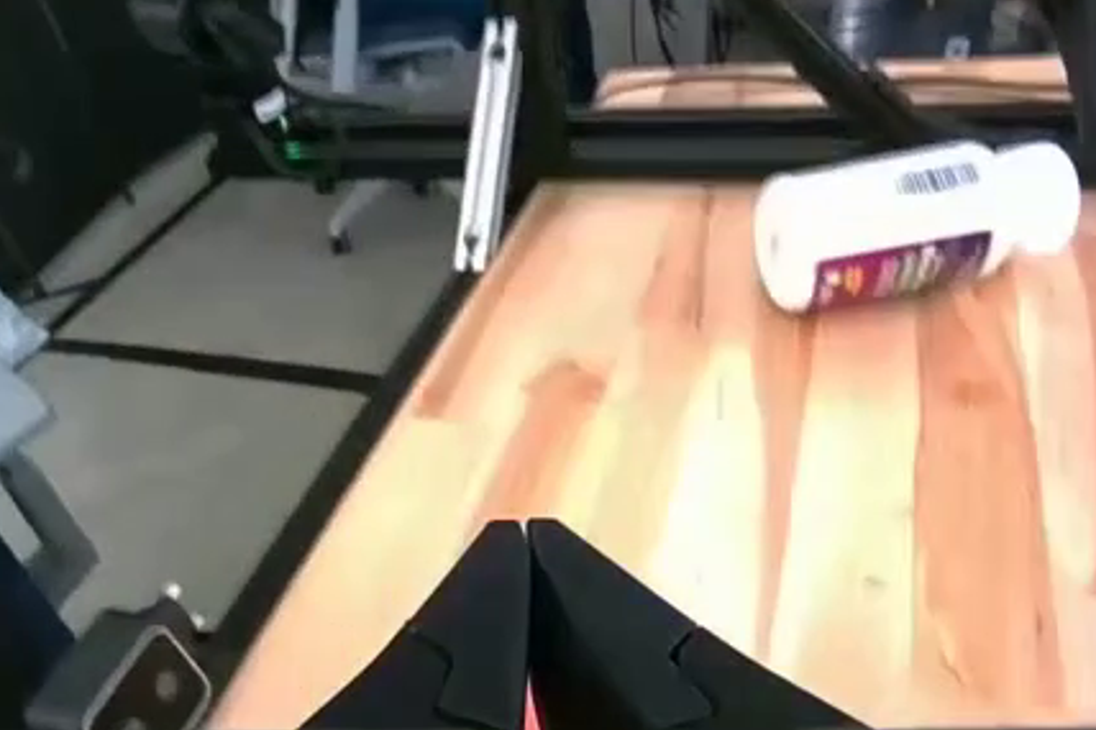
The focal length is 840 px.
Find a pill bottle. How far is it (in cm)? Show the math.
Position in the image: (918, 221)
Endpoints: (903, 153), (929, 286)
Apparent size = √((929 - 903)² + (286 - 153)²) = 136 px
Physical size ≈ 6.3 cm
Distance = focal length × physical size / apparent size = 840 × 6.3 / 136 = 38.9 cm
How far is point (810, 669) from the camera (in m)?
0.281
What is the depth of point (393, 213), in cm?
243.8
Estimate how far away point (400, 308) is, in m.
2.062
